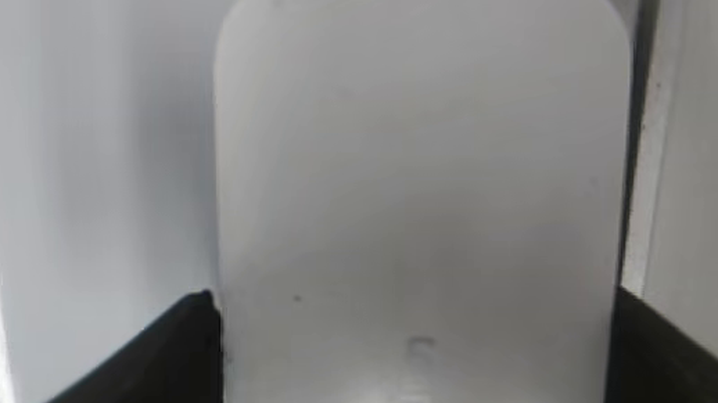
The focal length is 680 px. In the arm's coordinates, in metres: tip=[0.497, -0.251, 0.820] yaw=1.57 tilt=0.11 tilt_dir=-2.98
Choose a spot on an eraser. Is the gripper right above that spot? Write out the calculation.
Eraser: at (412, 262)
Where the gripper would land: (401, 335)
Error right in the picture ≈ 0.002 m
Error up in the picture ≈ 0.019 m
Picture right, in the arm's axes = (cos(yaw), sin(yaw)) = (cos(1.57), sin(1.57)) = (0.001, 1.000)
Picture up, in the arm's axes = (-sin(yaw), cos(yaw)) = (-1.000, 0.001)
Move = error right × picture right + error up × picture up = 0.002 × (0.001, 1.000) + 0.019 × (-1.000, 0.001) = (-0.019, 0.002) m
New position = tip + move = (0.497, -0.251) + (-0.019, 0.002) = (0.478, -0.249) m
Distance to move = √((-0.019)² + 0.002²) = 0.019 m
Lined up (within 0.02 m)? 0.019 < 0.02, so yes
